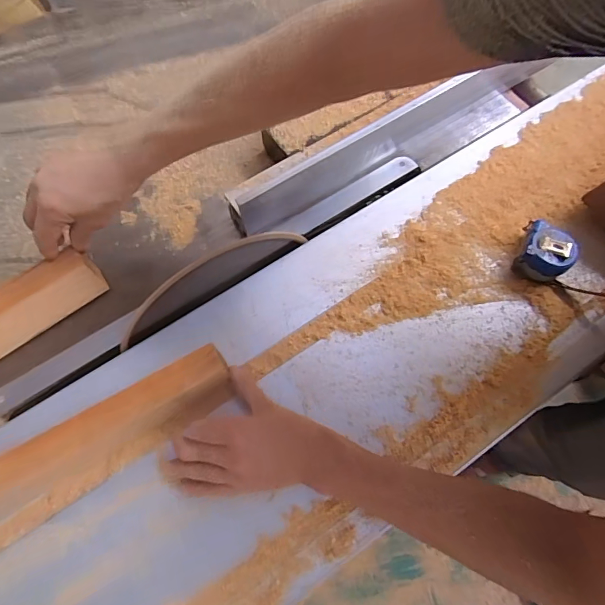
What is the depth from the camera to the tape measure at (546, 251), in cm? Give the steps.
Edges: (557, 227), (537, 282)
Physical span parallel to the image plane ≈ 7.3 cm
Apparent span = √((557 − 537)² + (282 − 227)²) = 59 px
Focal length ≈ 420 px
Depth = focal length × physical span / apparent span = 420 × 7.3 / 59 = 52.0 cm
